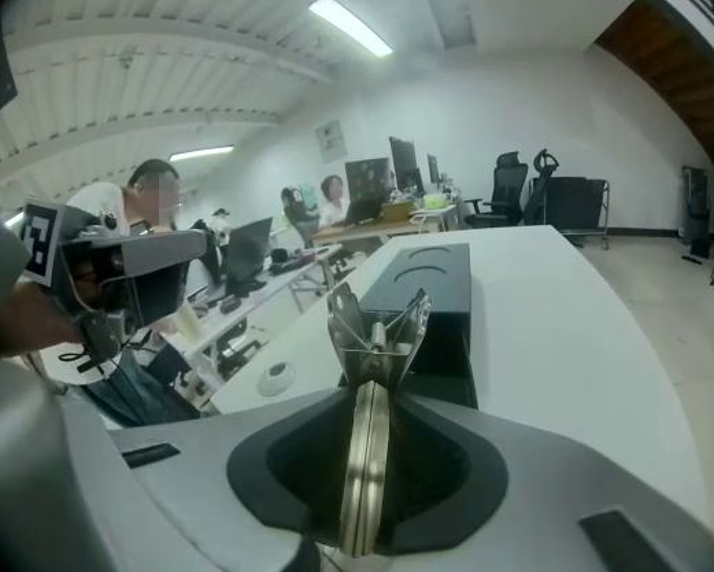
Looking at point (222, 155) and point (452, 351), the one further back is point (222, 155).
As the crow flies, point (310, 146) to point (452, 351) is 4.3 m.
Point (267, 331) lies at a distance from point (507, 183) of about 3.4 m.
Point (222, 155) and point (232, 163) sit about 0.5 m from each other.
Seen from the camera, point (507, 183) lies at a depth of 2.1 m.
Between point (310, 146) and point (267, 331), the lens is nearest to point (267, 331).
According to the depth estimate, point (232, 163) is 4.4 m from the camera.
